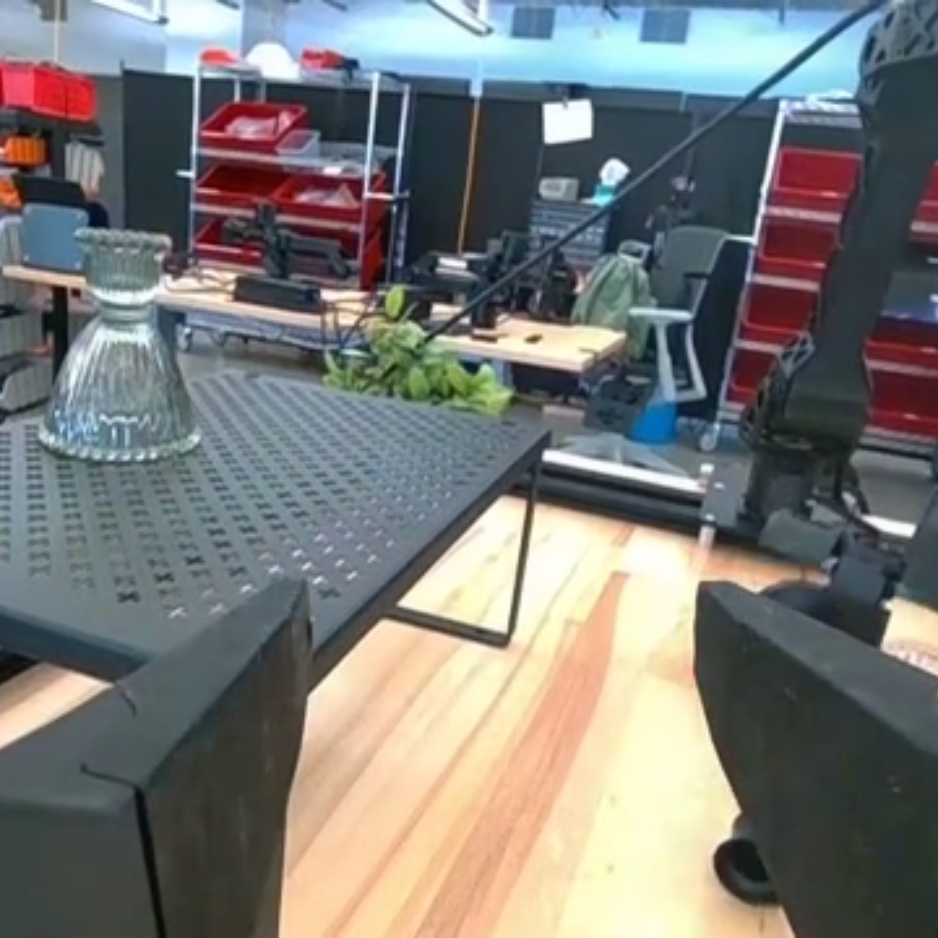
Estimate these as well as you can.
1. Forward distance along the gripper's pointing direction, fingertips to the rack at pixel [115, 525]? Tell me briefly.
Roughly 172 millimeters ahead of the tips.
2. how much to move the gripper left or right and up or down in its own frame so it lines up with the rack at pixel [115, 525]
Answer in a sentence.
You'd move 120 millimeters left and 60 millimeters down.
